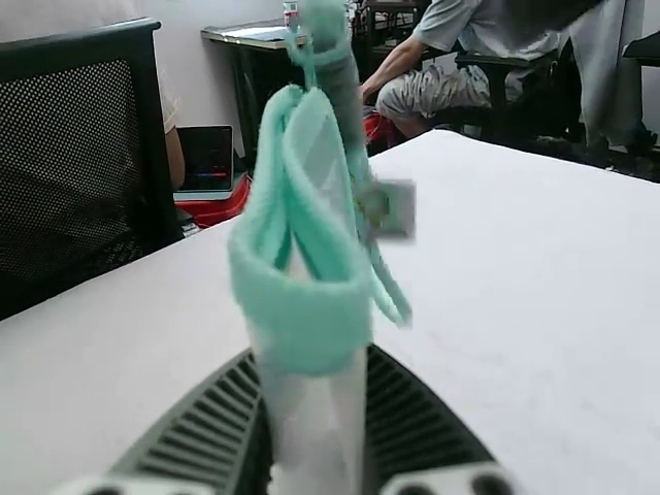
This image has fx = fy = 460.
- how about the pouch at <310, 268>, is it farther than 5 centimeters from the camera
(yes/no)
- Yes
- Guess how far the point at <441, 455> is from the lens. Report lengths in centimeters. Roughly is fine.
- I'd say 9 centimeters.
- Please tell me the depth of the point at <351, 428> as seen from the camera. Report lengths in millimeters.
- Maybe 100 millimeters.
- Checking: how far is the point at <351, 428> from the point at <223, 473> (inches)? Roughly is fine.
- Somewhere around 1 inch.
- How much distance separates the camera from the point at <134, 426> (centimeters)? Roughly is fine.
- Its depth is about 30 centimeters.
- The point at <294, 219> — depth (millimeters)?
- Estimated at 99 millimeters.
